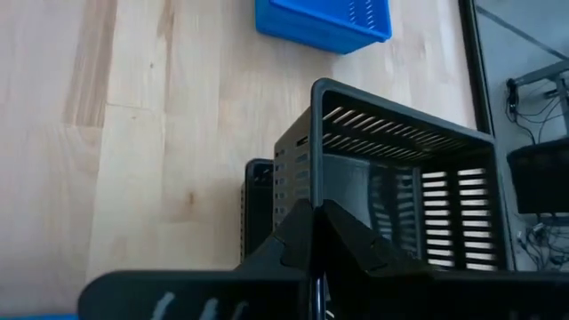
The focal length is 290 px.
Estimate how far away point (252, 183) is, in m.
0.206
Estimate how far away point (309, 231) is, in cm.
7.6
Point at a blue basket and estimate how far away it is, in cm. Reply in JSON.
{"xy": [336, 26], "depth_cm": 28.4}
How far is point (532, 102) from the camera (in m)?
2.124
